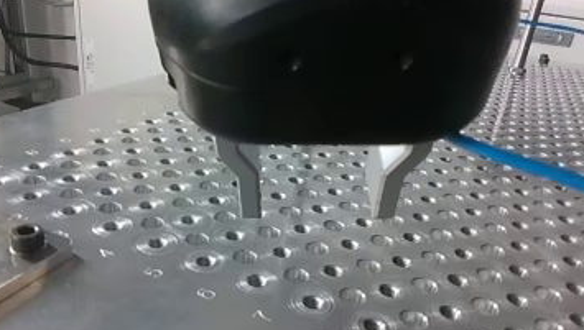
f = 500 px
Compare the depth of the point at 347,230 and the upright post at 532,27; which is closer to the camera? The point at 347,230 is nearer.
From the camera, how far is the point at 102,212 in inches? Estimated at 7.6 inches.
Depth-wise, which is further back, the point at 89,36 or the point at 448,165? My answer is the point at 89,36.
Does the point at 102,187 appear closer to the camera than the point at 0,69 in this picture? Reply YES or NO. YES
The point at 324,329 is how far from the camera in inches? 5.8 inches.
Distance from the point at 0,69 to the upright post at 532,27 in inches? It's about 76.0 inches.
Please determine how far apart the point at 347,230 and the point at 102,212 are. In inches, please. About 3.8 inches, straight-line.
